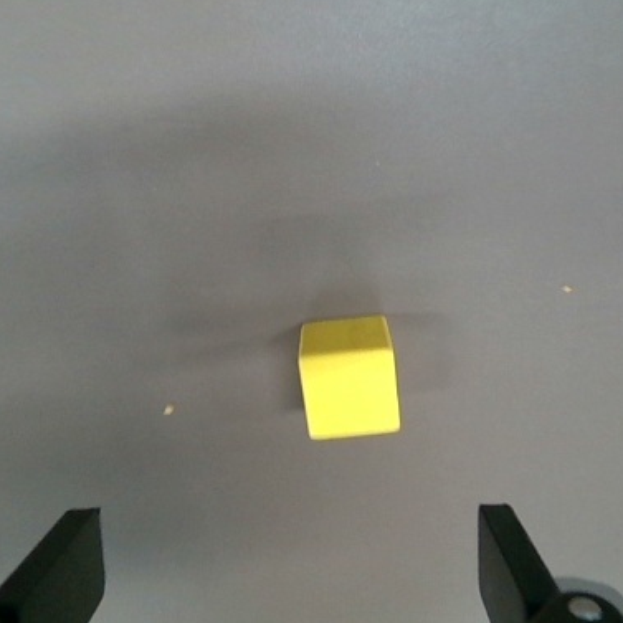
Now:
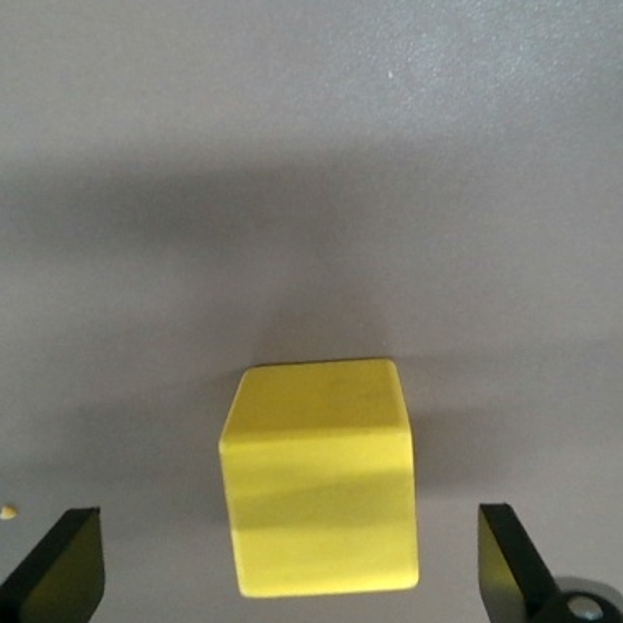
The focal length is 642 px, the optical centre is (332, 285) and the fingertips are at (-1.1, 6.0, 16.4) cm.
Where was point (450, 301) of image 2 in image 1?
[415, 282]
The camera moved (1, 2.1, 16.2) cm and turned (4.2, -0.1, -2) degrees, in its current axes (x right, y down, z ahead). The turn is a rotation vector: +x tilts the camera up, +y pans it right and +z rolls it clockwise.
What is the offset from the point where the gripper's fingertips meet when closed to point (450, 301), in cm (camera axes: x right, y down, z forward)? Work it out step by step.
In image 1: (415, 282)
Lens distortion: small
With the camera's turn undone = (415, 282) rotated by (-4.2, 0.1, 2) degrees = (416, 332)
Parallax in x = 416 - 450 = -34 px
Pixels from centre = 416 - 332 = 84 px
Depth = (focal length × move right - pixels from centre × move ahead) / parallax = (642 × 1 - 84 × 16.2) / (-34) = (642 - 1360.8) / (-34) = -718.8 / (-34) = 21.1 cm
Right of the camera = (x - centre x) × depth / focal length = (450 - 332) × 21.1 / 642 = 3.9 cm
Down from the camera = (y - centre y) × depth / focal length = (301 - 285) × 21.1 / 642 = 0.5 cm
Offset = (right, down, depth) - fingertips = (3.9, 0.5, 21.1) - (-1.1, 6.0, 16.4) = (5.0, -5.5, 4.7) cm
Would closing now pinch that exact spot? no
